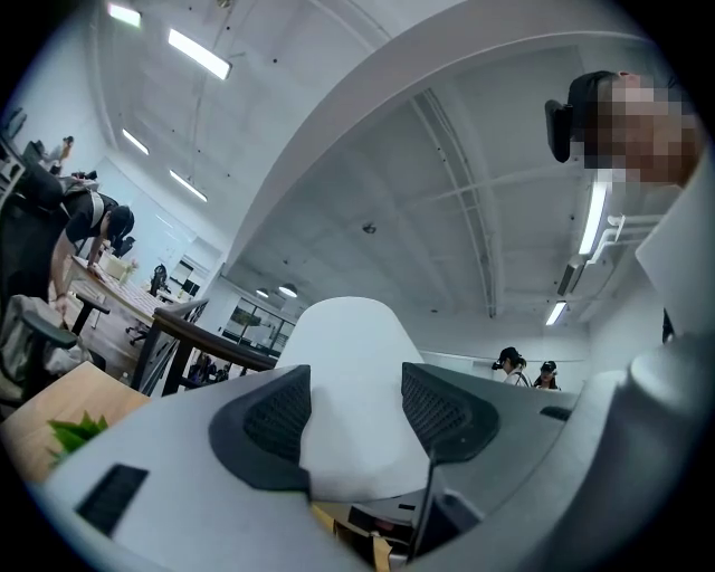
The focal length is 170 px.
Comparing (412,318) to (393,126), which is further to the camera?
(412,318)

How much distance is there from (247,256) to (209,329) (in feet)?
12.640

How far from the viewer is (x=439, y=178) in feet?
7.020

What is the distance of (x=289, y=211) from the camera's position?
3.712 meters

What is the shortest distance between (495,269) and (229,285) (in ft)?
32.249

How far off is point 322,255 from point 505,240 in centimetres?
440.1

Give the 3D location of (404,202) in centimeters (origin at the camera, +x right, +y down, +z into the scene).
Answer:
(83.6, -140.0, 274.3)

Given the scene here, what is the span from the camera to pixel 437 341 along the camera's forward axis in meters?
5.502

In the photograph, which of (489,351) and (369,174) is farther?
(489,351)

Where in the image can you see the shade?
(346,381)

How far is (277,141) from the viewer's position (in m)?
2.330

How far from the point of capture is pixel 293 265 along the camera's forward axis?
5828 millimetres

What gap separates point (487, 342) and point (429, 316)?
219.2cm

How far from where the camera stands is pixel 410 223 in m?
3.079

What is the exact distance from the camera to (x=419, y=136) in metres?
1.734

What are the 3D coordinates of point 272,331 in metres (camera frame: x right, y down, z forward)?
(-4.557, 2.599, 8.398)

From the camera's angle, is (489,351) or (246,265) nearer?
(489,351)

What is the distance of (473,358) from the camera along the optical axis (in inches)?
183.58
